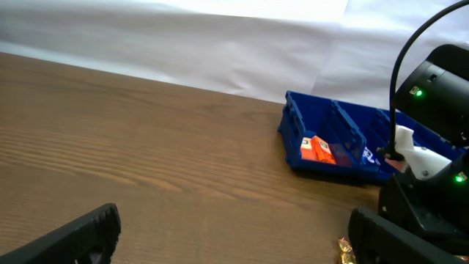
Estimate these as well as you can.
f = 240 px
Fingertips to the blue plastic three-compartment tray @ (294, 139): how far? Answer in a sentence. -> Measured at the fingertips, my distance to the blue plastic three-compartment tray @ (294, 139) is 32.4 cm.
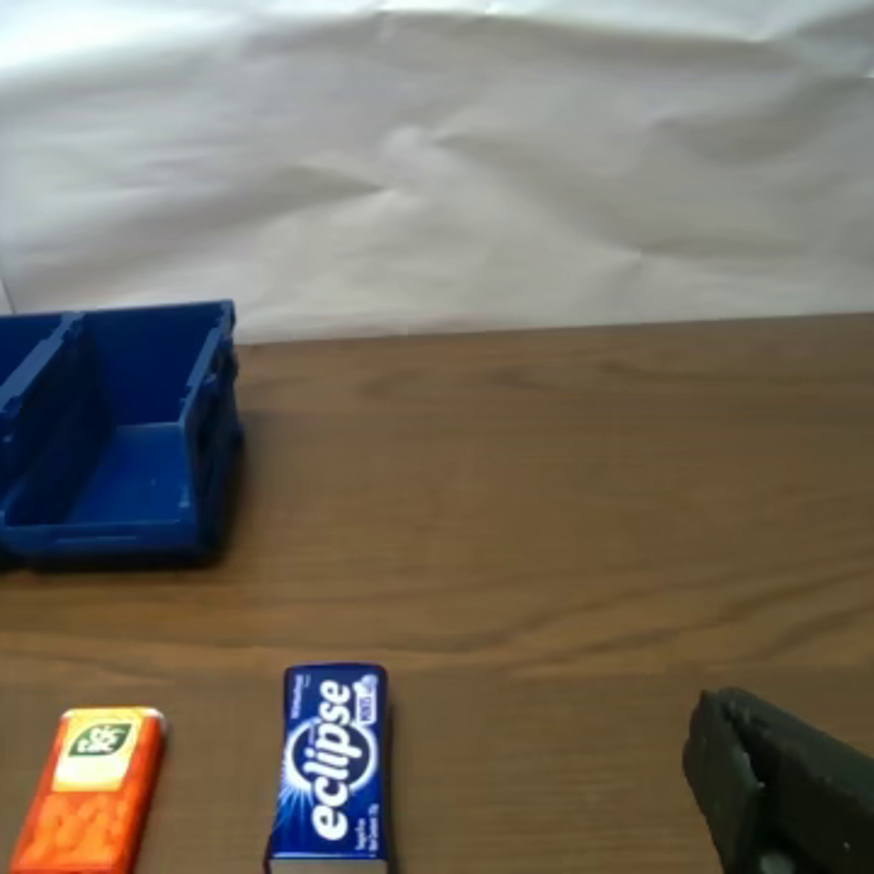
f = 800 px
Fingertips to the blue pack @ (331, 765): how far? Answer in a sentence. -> Measured at the fingertips, my distance to the blue pack @ (331, 765) is 17.0 cm.
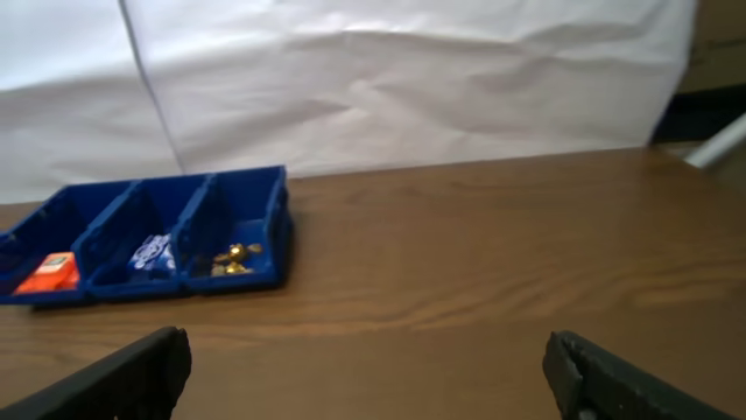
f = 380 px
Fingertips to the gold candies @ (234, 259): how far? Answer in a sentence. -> Measured at the fingertips, my distance to the gold candies @ (234, 259) is 39.3 cm.
